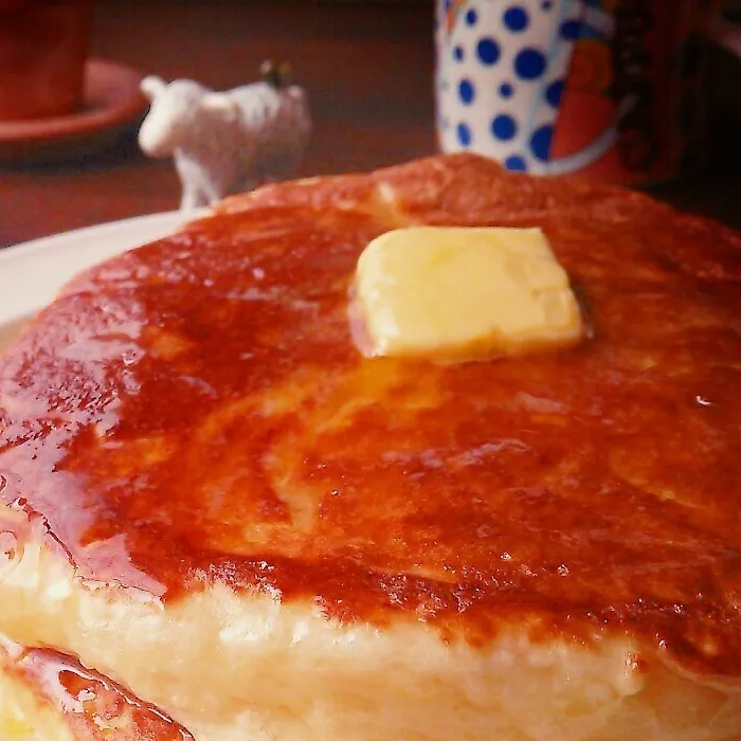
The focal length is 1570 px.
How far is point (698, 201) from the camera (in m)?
0.453
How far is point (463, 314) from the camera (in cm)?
26.7
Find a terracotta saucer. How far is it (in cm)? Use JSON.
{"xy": [40, 134], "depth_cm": 47.8}
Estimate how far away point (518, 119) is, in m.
0.419
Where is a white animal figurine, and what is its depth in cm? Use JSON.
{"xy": [227, 133], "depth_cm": 40.5}
